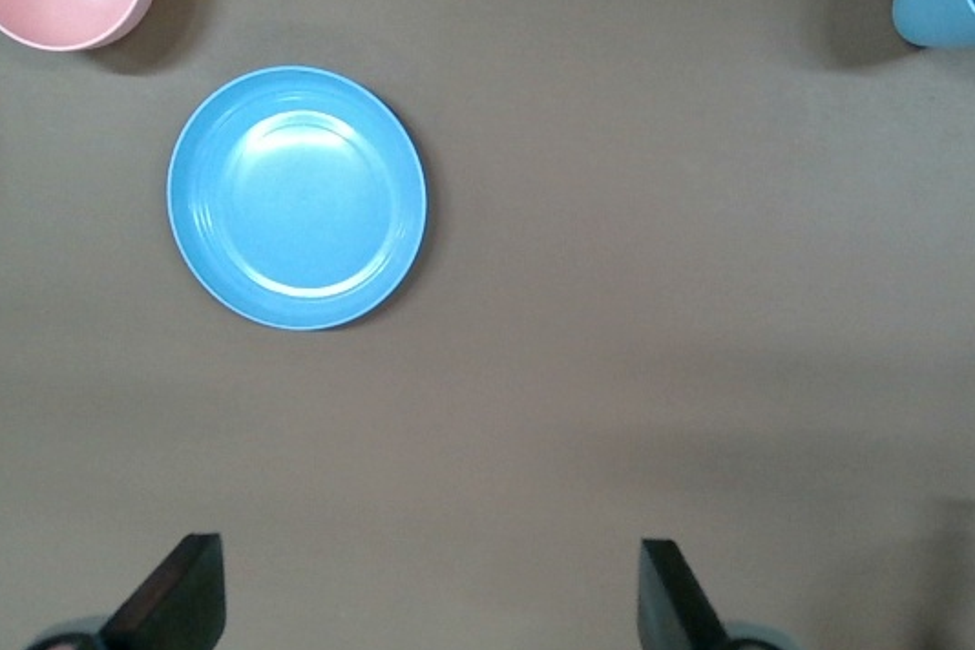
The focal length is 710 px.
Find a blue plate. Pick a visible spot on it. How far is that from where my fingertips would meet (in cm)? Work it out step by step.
Where the fingertips would meet: at (438, 556), depth ≈ 16.4 cm
Blue plate: at (294, 176), depth ≈ 54.4 cm
Ahead = object depth - fingertip depth = 54.4 - 16.4 = 38.0 cm
Right of the fingertips ≈ -13.6 cm
Down from the fingertips ≈ -15.4 cm
Total distance = √(ahead² + right² + down²) = √(38.0² + (-13.6)² + (-15.4)²) = 43.2 cm
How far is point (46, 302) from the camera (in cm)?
57.5
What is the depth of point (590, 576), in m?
0.593
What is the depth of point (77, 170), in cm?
55.7
